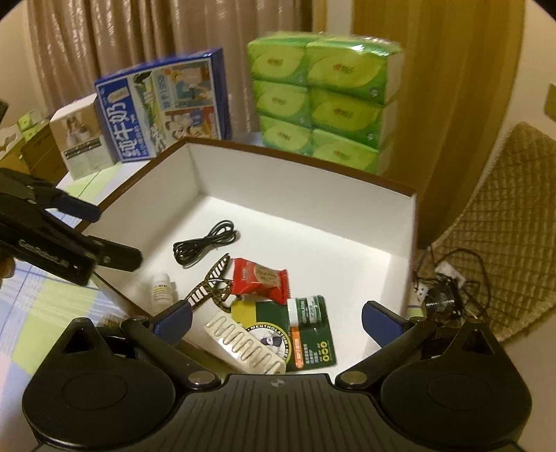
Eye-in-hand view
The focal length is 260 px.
does the camera sit more than 200 millimeters from the spot at pixel <239, 153> yep
the spot at pixel <330, 101> further than 300 millimeters from cam yep
What depth does the camera see the spot at pixel <436, 287> at? Answer in a sentence. The distance between the camera and the spot at pixel <436, 287> comes out to 597 millimeters.
Depth estimate for the spot at pixel <194, 232>, please. Answer in a sentence. The distance between the camera and the spot at pixel <194, 232> comes out to 387 millimeters.
What's the depth to the spot at pixel <420, 223>? Answer in a sentence. The spot at pixel <420, 223> has a depth from the camera of 814 millimeters.
Length of the straight line joining the spot at pixel <239, 153> and the spot at pixel <194, 232>? Answer in a sentence. A straight line from the spot at pixel <239, 153> to the spot at pixel <194, 232> would be 139 millimeters long.
i need the depth for the spot at pixel <381, 46>
Answer in a sentence. The picture puts the spot at pixel <381, 46> at a depth of 266 millimeters.
More than 500 millimeters between the camera and the spot at pixel <356, 314>? nope
